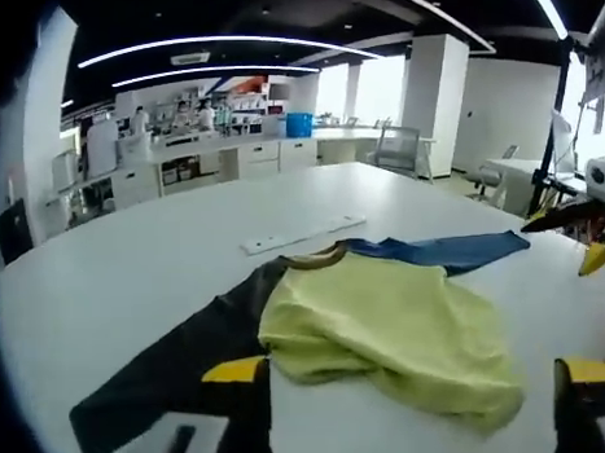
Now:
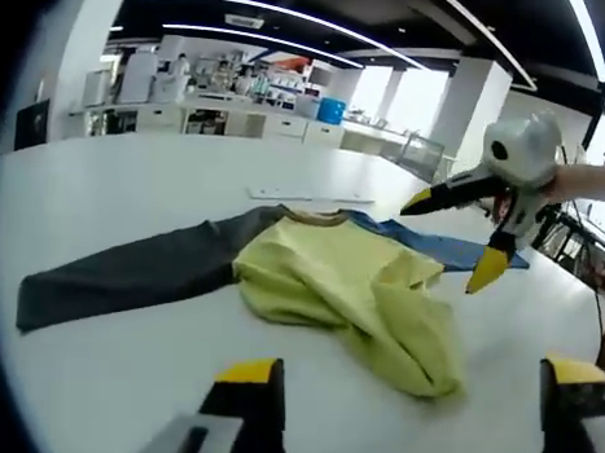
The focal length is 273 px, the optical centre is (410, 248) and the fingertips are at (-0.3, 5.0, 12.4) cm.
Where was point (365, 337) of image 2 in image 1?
[399, 376]
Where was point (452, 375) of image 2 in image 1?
[498, 390]
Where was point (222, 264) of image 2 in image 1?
[247, 340]
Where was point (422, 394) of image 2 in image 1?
[470, 416]
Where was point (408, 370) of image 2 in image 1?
[451, 398]
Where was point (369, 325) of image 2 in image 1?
[400, 363]
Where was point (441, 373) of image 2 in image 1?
[486, 392]
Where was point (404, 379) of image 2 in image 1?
[449, 407]
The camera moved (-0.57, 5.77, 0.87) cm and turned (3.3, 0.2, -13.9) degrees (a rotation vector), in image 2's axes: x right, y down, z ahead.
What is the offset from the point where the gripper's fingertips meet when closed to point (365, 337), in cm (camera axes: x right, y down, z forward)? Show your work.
In image 1: (399, 376)
Lens distortion: too large to triangulate
Depth by eye ≈ 24.5 cm
Right of the camera ≈ -4.2 cm
Down from the camera ≈ 8.4 cm
Offset = (right, down, depth) − fingertips = (-4.2, 8.4, 24.5) − (-0.3, 5.0, 12.4) = (-3.9, 3.4, 12.1) cm
Between the fingers? no
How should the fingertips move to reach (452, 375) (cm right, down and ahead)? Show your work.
In image 1: (498, 390)
Lens distortion: too large to triangulate
Depth by eye ≈ 20.9 cm
Right of the camera ≈ 3.5 cm
Down from the camera ≈ 10.7 cm
Offset = (right, down, depth) − fingertips = (3.5, 10.7, 20.9) − (-0.3, 5.0, 12.4) = (3.8, 5.7, 8.5) cm
Between the fingers? no
